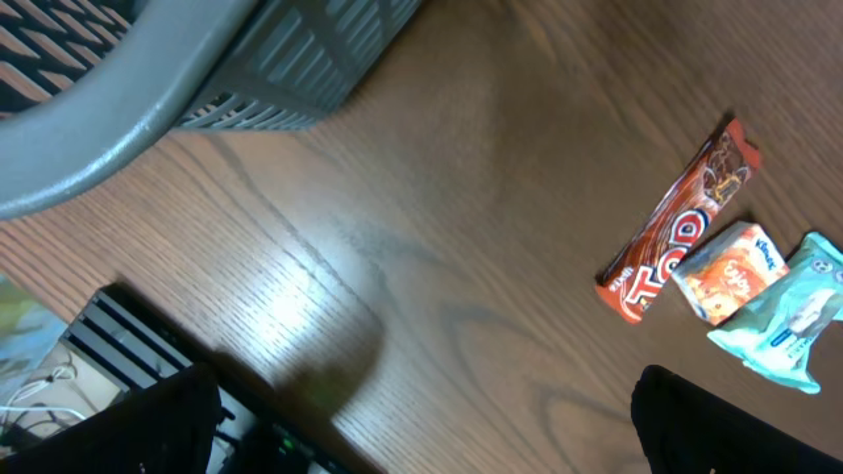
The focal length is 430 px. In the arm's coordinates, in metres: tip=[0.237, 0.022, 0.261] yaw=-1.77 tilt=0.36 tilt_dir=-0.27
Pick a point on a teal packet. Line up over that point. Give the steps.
Teal packet: at (773, 328)
Where the gripper would land: (415, 245)
Offset right in the image ≈ 0.285 m
Offset up in the image ≈ -0.059 m
Image right, in the arm's axes = (cos(yaw), sin(yaw)) = (cos(-1.77), sin(-1.77)) = (-0.198, -0.980)
Image up, in the arm's axes = (-sin(yaw), cos(yaw)) = (0.980, -0.198)
Move = offset right × image right + offset up × image up = 0.285 × (-0.198, -0.980) + (-0.059) × (0.980, -0.198) = (-0.114, -0.268) m
Goal = tip + move = (0.237, 0.022) + (-0.114, -0.268) = (0.123, -0.246) m
Length of the move = √((-0.114)² + (-0.268)²) = 0.291 m
Lined up to begin with (within 0.02 m)? 0.291 ≥ 0.02, so no
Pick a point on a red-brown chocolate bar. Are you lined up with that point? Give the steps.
Red-brown chocolate bar: at (725, 165)
Where the gripper would land: (415, 245)
Offset right in the image ≈ 0.245 m
Offset up in the image ≈ 0.070 m
Image right, in the arm's axes = (cos(yaw), sin(yaw)) = (cos(-1.77), sin(-1.77)) = (-0.198, -0.980)
Image up, in the arm's axes = (-sin(yaw), cos(yaw)) = (0.980, -0.198)
Move = offset right × image right + offset up × image up = 0.245 × (-0.198, -0.980) + 0.070 × (0.980, -0.198) = (0.020, -0.254) m
Goal = tip + move = (0.237, 0.022) + (0.020, -0.254) = (0.257, -0.232) m
Length of the move = √(0.020² + (-0.254)²) = 0.255 m
Lined up (within 0.02 m)? 0.255 ≥ 0.02, so no
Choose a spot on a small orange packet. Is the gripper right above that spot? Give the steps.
Small orange packet: at (725, 275)
Where the gripper would land: (415, 245)
Offset right in the image ≈ 0.244 m
Offset up in the image ≈ -0.017 m
Image right, in the arm's axes = (cos(yaw), sin(yaw)) = (cos(-1.77), sin(-1.77)) = (-0.198, -0.980)
Image up, in the arm's axes = (-sin(yaw), cos(yaw)) = (0.980, -0.198)
Move = offset right × image right + offset up × image up = 0.244 × (-0.198, -0.980) + (-0.017) × (0.980, -0.198) = (-0.065, -0.236) m
Goal = tip + move = (0.237, 0.022) + (-0.065, -0.236) = (0.172, -0.214) m
Length of the move = √((-0.065)² + (-0.236)²) = 0.245 m
Lined up (within 0.02 m)? 0.245 ≥ 0.02, so no
